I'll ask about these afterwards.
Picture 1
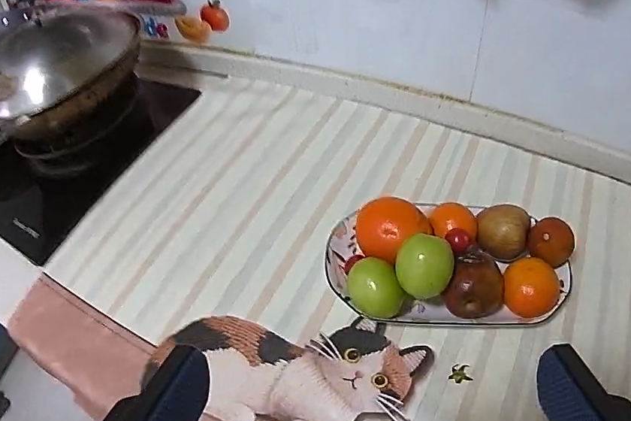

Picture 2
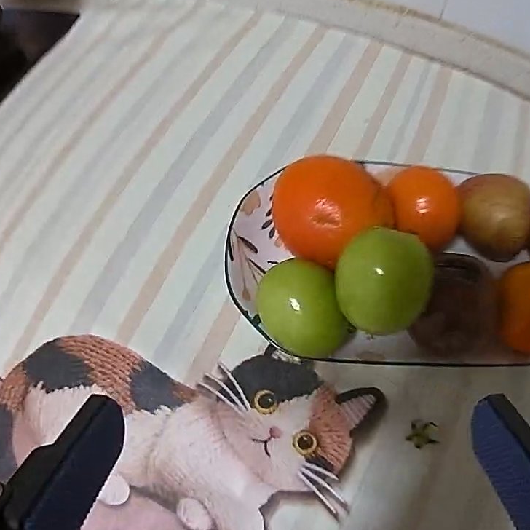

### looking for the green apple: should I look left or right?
right

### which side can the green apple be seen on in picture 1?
right

